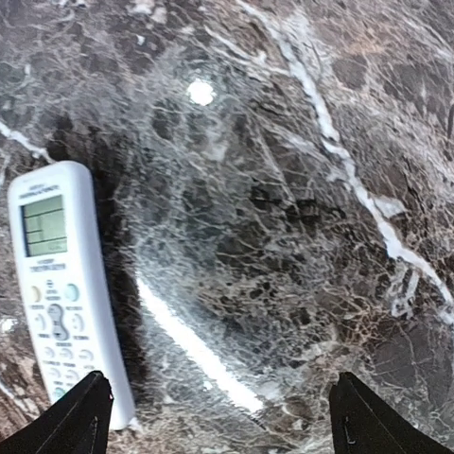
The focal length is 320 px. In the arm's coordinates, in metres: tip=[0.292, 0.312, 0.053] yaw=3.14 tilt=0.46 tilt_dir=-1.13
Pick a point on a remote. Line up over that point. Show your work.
Remote: at (52, 200)
Where the gripper would land: (242, 342)
Offset right in the picture: about -0.082 m
Offset up in the picture: about 0.064 m
Picture right, in the arm's axes = (cos(yaw), sin(yaw)) = (cos(3.14), sin(3.14)) = (-1.000, 0.002)
Picture up, in the arm's axes = (-sin(yaw), cos(yaw)) = (-0.002, -1.000)
Move = offset right * picture right + offset up * picture up = -0.082 * (-1.000, 0.002) + 0.064 * (-0.002, -1.000) = (0.082, -0.064) m
Goal = tip + move = (0.292, 0.312) + (0.082, -0.064) = (0.374, 0.248) m
Distance to move = sqrt(0.082^2 + (-0.064)^2) = 0.104 m
Already lined up (within 0.02 m)? 0.104 >= 0.02, so no
